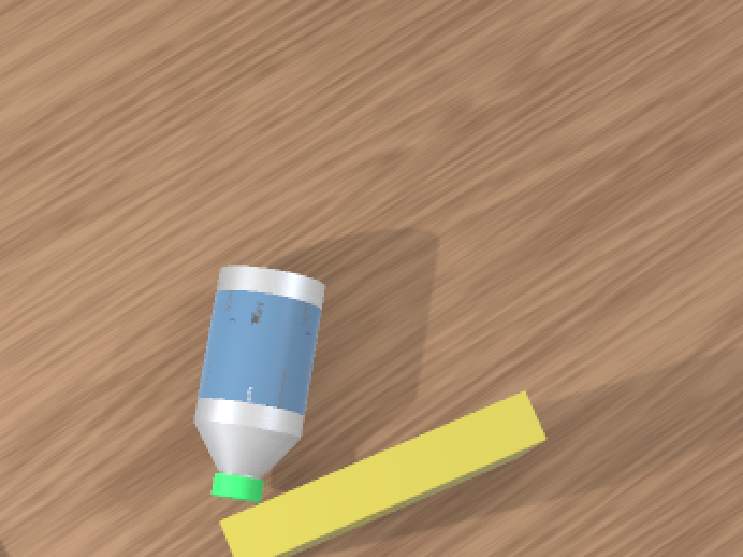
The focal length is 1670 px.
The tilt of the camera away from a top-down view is 10 degrees.
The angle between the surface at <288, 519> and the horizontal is 0 degrees.
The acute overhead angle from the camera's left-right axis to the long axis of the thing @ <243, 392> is 81 degrees.
